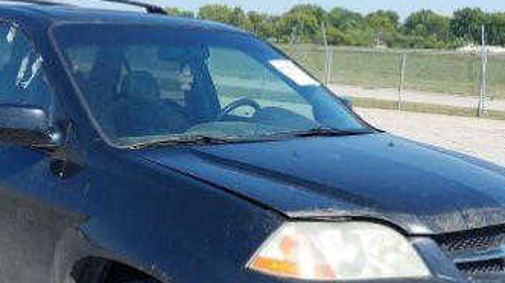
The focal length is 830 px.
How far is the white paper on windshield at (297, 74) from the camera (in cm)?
449.2
